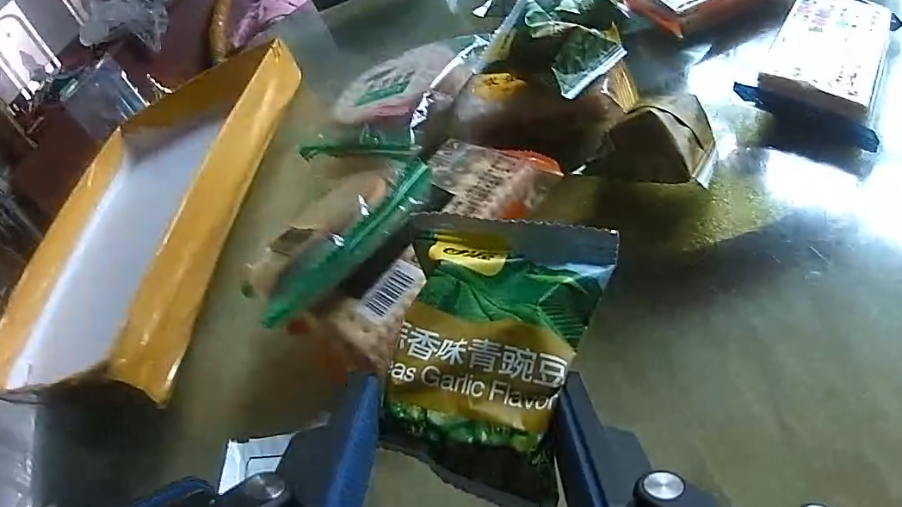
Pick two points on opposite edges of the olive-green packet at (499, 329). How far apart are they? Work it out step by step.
Physical span ≈ 6.3 cm
Endpoints: (473, 492), (518, 221)
Span in pixels = sqrt((518 - 473)^2 + (492 - 221)^2) = 275 px
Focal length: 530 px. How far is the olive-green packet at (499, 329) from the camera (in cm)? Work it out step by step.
Distance = focal length * physical span / span in pixels = 530 * 6.3 / 275 = 12.1 cm
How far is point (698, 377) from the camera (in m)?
0.18
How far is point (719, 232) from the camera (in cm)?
19.0
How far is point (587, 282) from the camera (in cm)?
11.5
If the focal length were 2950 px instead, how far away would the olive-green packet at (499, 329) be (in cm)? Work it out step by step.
Distance = focal length * physical span / span in pixels = 2950 * 6.3 / 275 = 67.6 cm
